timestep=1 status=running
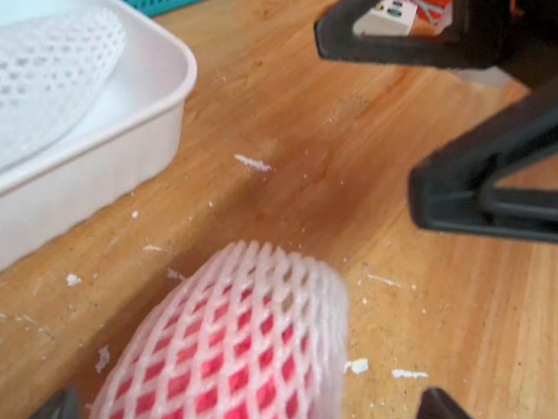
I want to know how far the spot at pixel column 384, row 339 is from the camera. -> 22.1 centimetres.
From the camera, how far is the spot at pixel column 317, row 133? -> 32.6 centimetres.
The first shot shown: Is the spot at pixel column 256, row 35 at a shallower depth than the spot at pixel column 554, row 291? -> No.
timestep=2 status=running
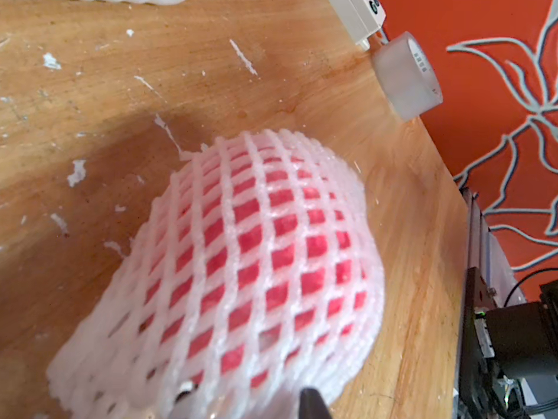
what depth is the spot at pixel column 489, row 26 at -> 59.0 centimetres.
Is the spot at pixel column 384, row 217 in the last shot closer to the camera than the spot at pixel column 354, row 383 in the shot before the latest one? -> No.
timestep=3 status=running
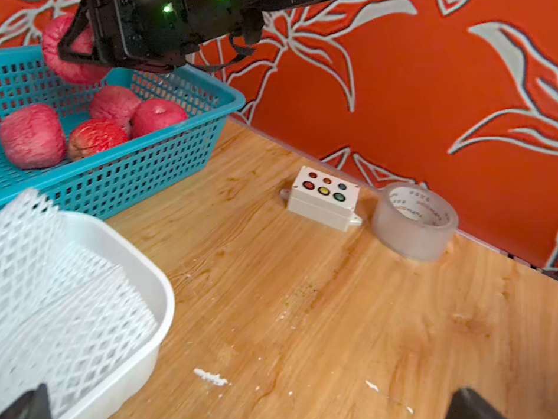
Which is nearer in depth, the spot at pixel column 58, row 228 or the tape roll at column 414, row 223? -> The spot at pixel column 58, row 228.
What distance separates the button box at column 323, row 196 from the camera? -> 50.5 centimetres.
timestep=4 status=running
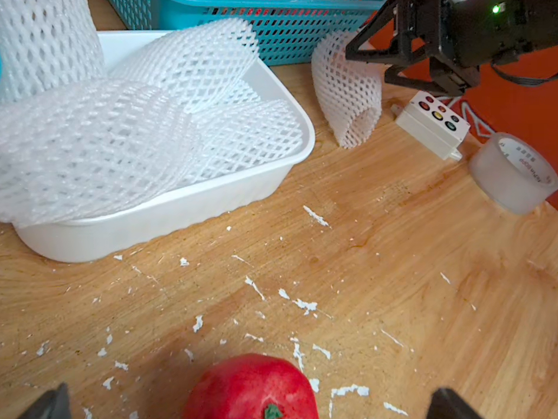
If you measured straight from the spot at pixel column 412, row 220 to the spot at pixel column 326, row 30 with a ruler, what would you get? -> 24.5 centimetres.
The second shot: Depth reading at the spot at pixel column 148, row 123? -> 17.7 centimetres.
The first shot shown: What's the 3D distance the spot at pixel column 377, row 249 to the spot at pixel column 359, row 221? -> 2.3 centimetres.
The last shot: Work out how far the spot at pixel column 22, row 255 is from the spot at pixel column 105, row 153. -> 11.2 centimetres.
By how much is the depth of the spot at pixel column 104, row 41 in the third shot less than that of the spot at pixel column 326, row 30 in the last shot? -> 13.3 centimetres.
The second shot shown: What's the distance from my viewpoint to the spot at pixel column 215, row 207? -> 11.0 centimetres.
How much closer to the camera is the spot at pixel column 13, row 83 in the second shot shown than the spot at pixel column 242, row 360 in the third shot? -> 21.3 centimetres.
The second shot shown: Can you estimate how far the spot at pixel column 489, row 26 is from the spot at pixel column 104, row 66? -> 60.3 centimetres.
